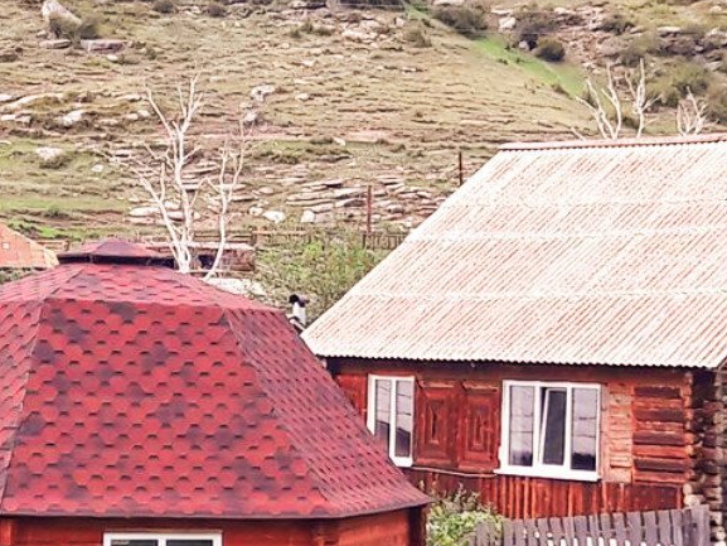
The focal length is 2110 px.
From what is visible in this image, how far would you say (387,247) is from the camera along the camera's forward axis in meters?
55.3

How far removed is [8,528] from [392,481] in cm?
487

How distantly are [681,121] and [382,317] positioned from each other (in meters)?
45.6

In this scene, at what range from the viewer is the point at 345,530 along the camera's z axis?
2349 centimetres

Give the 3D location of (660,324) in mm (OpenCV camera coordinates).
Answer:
(3968, 688, 28098)

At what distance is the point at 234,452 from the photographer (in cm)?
2370

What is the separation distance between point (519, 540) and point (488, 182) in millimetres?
12620

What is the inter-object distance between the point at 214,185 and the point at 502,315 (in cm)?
4656

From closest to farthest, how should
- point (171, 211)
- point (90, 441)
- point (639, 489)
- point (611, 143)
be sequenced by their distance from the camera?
1. point (90, 441)
2. point (639, 489)
3. point (611, 143)
4. point (171, 211)

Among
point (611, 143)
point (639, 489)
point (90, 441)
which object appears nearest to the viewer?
point (90, 441)

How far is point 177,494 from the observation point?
2302cm

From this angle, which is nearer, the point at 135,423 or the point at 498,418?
the point at 135,423

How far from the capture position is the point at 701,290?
28478 millimetres

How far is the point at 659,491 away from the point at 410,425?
5.35 meters

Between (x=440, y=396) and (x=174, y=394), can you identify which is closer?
(x=174, y=394)

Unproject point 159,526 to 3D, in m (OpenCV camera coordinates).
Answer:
(-2.21, 2.75, 22.97)

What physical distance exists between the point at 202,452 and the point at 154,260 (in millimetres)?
4063

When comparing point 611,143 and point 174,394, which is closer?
point 174,394

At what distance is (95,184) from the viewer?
8029cm

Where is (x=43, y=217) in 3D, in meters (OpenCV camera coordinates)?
(-11.11, -1.92, 74.04)

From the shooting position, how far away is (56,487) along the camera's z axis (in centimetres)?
2293

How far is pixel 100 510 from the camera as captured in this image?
22674mm

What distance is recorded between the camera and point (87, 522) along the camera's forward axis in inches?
898
